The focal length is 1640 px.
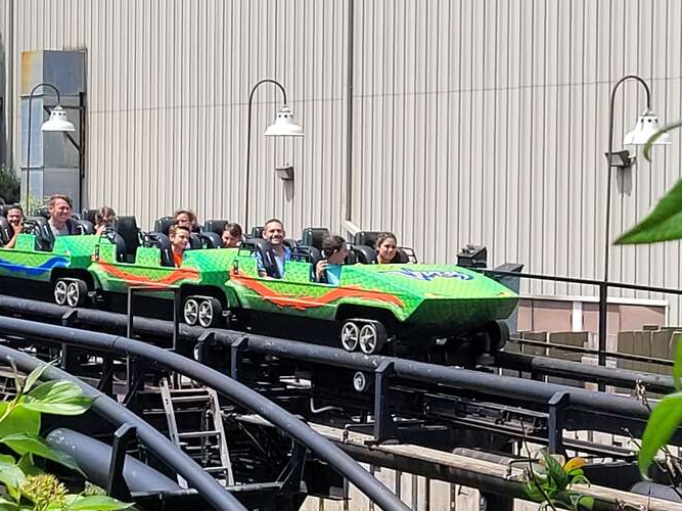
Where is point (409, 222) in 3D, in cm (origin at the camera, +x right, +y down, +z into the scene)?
(114, -55, 2710)

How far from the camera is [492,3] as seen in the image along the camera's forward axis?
84.9ft

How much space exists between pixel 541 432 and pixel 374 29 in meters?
17.1

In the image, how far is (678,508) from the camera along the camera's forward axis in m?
7.29

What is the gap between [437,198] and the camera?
26649 millimetres

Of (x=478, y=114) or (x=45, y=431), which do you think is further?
(x=478, y=114)

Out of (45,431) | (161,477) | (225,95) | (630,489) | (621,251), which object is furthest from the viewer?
(225,95)

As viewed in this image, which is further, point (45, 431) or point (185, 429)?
point (185, 429)

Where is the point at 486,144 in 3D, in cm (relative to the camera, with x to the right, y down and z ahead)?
(230, -176, 2593)

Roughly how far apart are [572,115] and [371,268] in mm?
11334

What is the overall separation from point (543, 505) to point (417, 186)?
78.5ft

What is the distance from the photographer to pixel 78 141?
113 feet

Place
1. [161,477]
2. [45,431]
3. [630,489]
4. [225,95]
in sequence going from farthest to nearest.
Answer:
[225,95] → [630,489] → [45,431] → [161,477]

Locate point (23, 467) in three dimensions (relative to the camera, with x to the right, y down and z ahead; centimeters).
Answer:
(-48, 32, 249)

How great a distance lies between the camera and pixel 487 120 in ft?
85.1

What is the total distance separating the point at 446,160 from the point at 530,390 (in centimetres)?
1757

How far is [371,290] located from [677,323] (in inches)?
398

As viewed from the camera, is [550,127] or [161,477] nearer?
[161,477]

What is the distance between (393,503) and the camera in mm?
4695

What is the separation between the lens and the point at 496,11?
2582 centimetres

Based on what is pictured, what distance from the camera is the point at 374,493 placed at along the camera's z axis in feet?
15.7

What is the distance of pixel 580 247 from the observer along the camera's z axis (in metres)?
24.5

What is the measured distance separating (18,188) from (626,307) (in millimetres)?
20777
